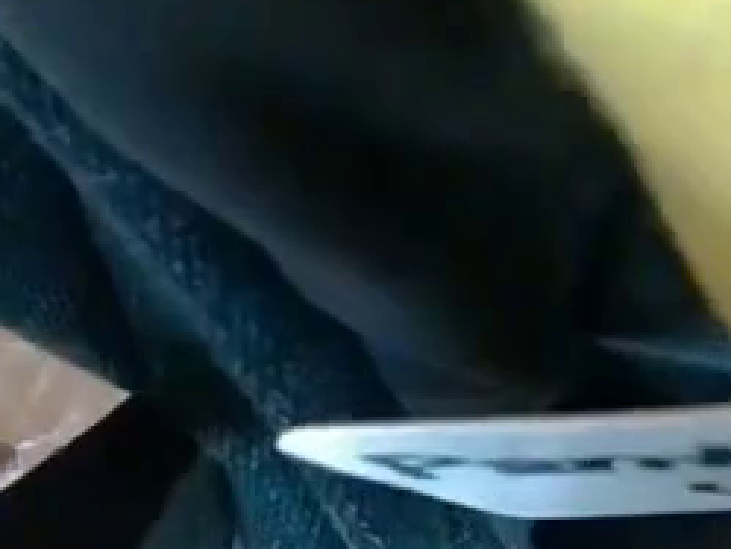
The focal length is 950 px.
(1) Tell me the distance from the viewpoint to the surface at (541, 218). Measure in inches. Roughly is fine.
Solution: ~3 inches
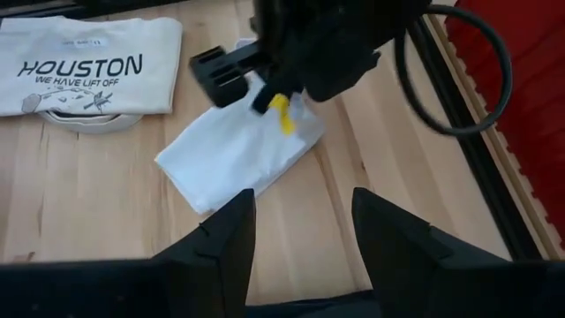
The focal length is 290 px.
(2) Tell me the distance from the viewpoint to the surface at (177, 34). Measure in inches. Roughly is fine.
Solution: ~18 inches
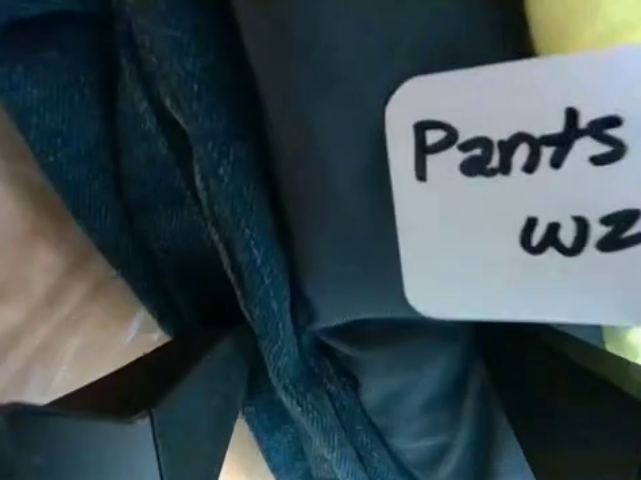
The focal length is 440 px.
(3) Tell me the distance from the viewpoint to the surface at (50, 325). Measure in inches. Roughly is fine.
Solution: ~3 inches
